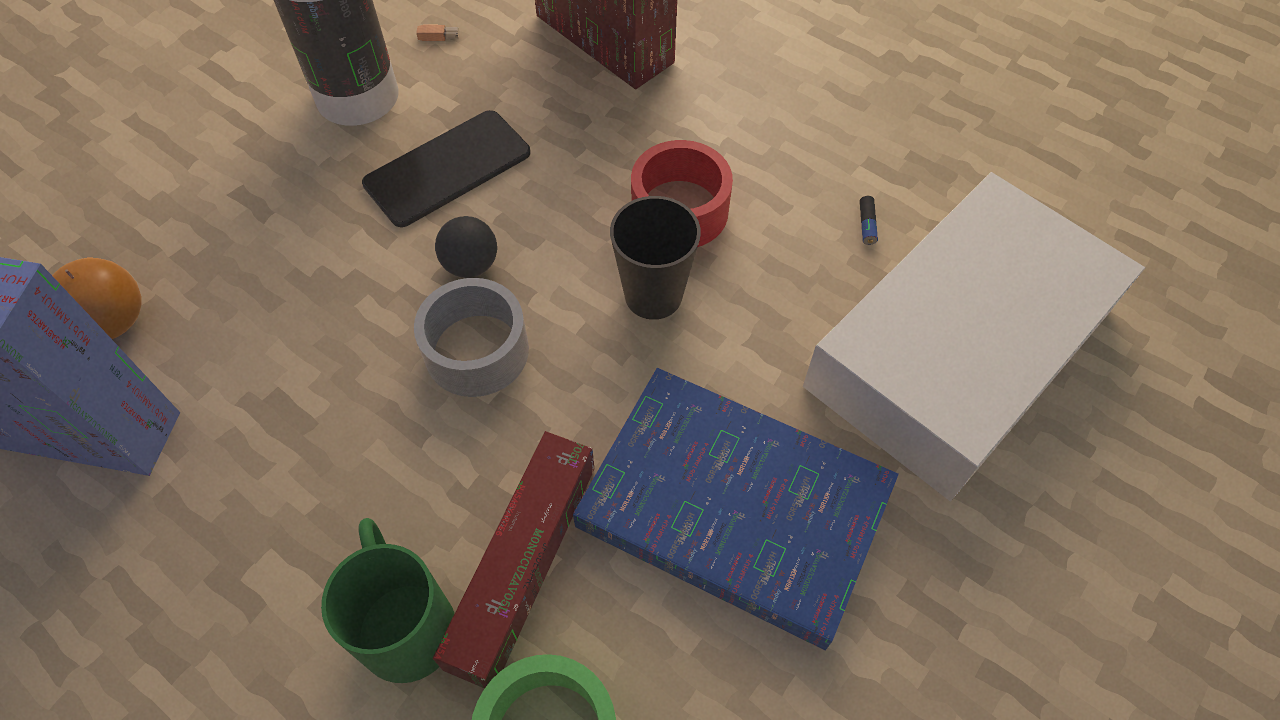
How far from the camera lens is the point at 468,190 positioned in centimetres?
92.8

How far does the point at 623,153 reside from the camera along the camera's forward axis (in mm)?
957

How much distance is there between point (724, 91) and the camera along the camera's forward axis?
1.00 metres

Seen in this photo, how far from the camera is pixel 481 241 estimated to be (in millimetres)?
839

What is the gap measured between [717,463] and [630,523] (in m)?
0.09

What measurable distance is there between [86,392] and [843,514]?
0.57 meters

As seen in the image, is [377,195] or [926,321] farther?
[377,195]

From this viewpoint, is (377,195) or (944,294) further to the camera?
(377,195)

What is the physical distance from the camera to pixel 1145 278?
88.0cm

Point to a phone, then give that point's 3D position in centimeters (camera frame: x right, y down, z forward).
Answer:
(445, 168), at (-19.6, -19.3, 93.6)

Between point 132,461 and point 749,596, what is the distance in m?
0.50

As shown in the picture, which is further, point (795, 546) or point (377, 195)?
point (377, 195)

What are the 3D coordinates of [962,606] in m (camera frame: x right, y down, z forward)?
(0.251, 0.192, 0.723)

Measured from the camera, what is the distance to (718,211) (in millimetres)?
868

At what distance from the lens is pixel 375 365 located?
0.83 metres

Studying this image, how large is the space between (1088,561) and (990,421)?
142 millimetres

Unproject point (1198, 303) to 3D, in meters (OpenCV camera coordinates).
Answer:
(0.519, -0.053, 0.865)

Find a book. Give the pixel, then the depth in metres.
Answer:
(738, 506), 0.733 metres

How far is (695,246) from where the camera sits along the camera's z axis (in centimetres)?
77.7
